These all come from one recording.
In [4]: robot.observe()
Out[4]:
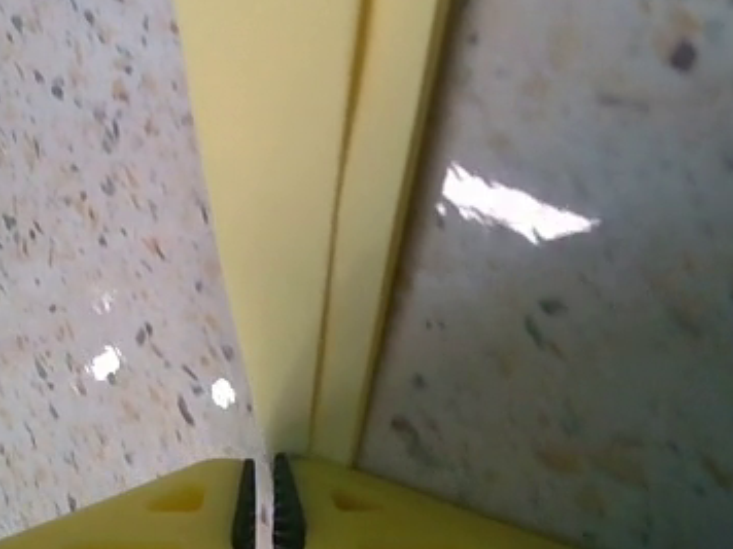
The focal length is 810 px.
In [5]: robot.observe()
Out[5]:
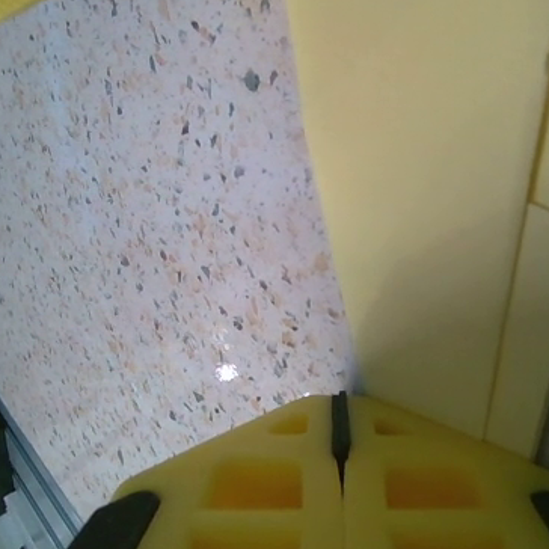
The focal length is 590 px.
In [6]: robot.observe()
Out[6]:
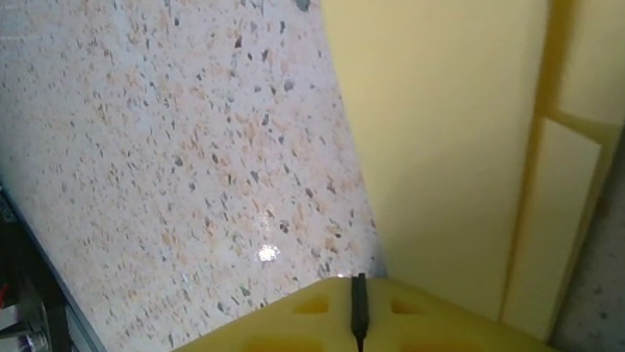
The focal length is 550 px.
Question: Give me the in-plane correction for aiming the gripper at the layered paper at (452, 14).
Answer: Right by 1.0 cm, then up by 5.3 cm.

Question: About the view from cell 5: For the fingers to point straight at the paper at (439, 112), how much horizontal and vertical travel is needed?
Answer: Right by 1.1 cm, then up by 5.2 cm.

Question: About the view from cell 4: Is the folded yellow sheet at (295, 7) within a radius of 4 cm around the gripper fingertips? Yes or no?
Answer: No.

